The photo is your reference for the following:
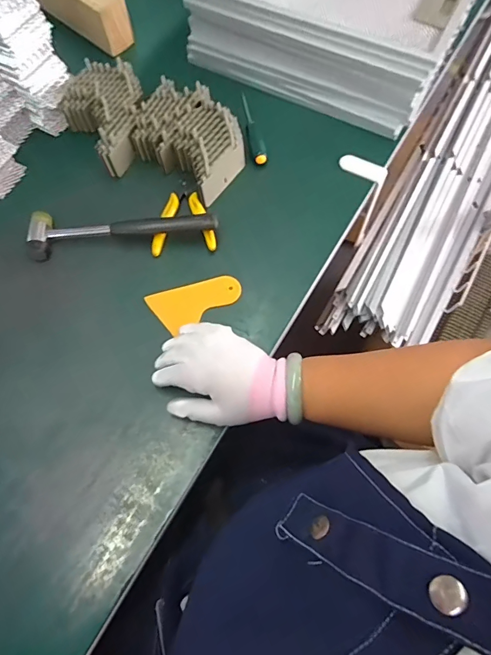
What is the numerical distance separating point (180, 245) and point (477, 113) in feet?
2.06

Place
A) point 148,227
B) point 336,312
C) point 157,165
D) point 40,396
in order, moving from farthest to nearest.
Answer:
point 336,312
point 157,165
point 148,227
point 40,396

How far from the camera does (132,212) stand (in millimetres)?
538

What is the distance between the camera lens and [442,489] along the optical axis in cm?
21.1

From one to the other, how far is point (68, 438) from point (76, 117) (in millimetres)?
434

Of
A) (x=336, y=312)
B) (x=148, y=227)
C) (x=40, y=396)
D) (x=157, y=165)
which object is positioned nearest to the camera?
(x=40, y=396)

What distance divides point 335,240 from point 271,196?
0.346 feet

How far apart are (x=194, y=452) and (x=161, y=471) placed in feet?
0.12

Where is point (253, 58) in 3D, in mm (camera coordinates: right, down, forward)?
(9, -378, 593)

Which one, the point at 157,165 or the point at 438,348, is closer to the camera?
the point at 438,348

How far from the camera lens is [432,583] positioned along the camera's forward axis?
6.81 inches

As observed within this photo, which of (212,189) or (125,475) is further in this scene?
(212,189)

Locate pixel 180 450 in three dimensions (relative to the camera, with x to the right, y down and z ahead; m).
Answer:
(-0.069, 0.131, 0.424)

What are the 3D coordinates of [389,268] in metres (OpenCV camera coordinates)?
(0.229, -0.092, 0.663)

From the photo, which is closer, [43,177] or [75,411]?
[75,411]

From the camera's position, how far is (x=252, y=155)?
558 millimetres

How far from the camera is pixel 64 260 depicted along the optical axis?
511 mm

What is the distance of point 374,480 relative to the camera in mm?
242

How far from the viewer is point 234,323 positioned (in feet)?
1.57

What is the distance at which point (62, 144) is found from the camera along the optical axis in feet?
1.92

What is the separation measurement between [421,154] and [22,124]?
2.119 ft

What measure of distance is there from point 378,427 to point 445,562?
0.628ft

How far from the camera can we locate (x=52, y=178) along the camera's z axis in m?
0.56
